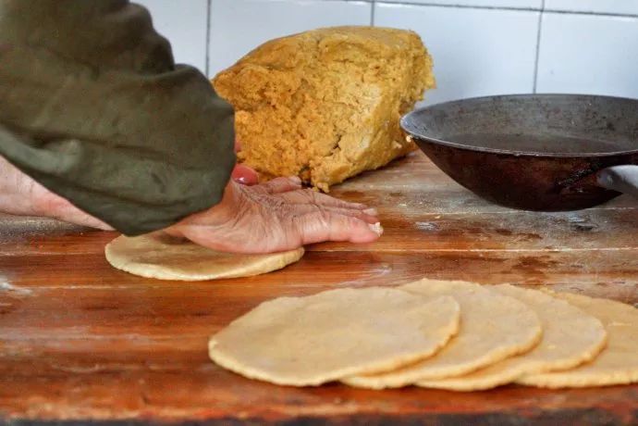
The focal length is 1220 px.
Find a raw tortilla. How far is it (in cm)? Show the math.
Position in the image: (335, 335)
Edge pixels: (209, 352), (459, 317)
Span in pixels = √((459 - 209)² + (352 - 317)²) = 252 px
Real span ≈ 17.5 cm
Distance from the camera = focal length · real span / span in pixels = 1220 · 17.5 / 252 = 84.7 cm
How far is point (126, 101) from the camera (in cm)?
89.7
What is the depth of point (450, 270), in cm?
99.3
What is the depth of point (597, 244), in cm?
105.3
